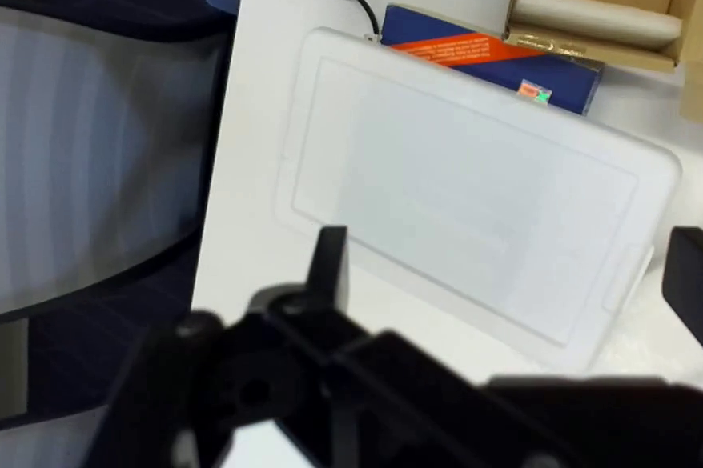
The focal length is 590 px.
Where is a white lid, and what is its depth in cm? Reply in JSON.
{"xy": [498, 198], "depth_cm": 47.4}
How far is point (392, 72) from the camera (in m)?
0.494
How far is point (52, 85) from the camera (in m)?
0.776
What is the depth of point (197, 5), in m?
1.634
